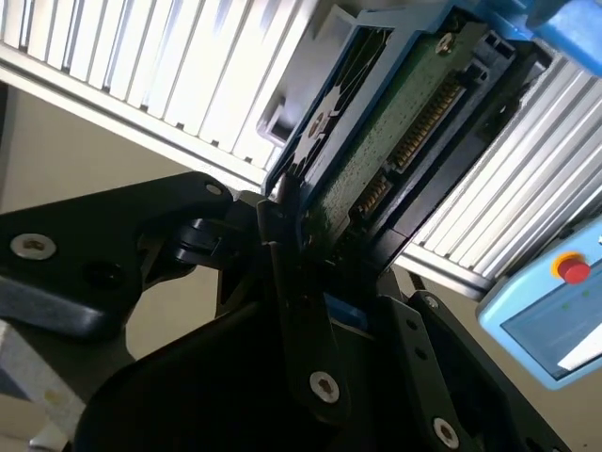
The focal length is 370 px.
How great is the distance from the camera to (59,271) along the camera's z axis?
6.5 cm

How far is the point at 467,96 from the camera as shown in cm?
9.3

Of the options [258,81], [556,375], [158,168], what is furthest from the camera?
[158,168]

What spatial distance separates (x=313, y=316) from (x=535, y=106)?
40.7 cm

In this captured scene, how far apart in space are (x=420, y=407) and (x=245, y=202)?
7.9 cm

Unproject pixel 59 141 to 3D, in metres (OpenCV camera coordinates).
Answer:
(-0.822, -0.283, 1.265)

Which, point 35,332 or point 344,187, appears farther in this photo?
point 344,187

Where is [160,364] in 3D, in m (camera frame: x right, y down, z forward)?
(-0.024, 0.024, 0.064)

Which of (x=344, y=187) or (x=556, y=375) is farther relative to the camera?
(x=556, y=375)

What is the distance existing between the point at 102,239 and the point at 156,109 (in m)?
0.36

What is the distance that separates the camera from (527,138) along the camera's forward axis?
0.40 meters

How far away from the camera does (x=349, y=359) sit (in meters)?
0.09

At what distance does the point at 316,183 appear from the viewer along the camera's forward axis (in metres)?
0.13

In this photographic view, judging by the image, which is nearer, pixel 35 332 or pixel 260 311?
pixel 35 332

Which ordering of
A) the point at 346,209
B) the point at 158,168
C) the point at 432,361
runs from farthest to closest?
the point at 158,168
the point at 346,209
the point at 432,361

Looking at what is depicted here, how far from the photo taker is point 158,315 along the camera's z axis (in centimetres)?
170.0

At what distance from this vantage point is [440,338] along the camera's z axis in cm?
10.7

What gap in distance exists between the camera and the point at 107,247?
7.5cm

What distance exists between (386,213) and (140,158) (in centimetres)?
132.9

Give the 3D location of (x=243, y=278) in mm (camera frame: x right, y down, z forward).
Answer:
(-16, 15, 105)

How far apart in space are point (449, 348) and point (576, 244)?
42.3cm

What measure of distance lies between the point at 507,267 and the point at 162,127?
1.494 feet

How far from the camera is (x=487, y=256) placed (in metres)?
0.47
